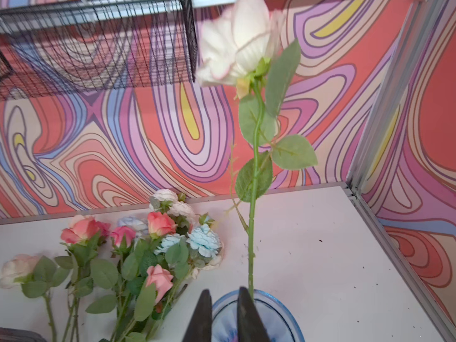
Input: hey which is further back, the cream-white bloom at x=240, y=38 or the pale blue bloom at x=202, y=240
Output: The pale blue bloom.
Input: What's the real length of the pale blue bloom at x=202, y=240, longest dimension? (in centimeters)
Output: 6.9 cm.
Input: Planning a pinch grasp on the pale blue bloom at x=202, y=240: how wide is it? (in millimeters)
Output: 47 mm.
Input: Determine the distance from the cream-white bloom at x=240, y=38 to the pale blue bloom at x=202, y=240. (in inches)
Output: 13.1 in.
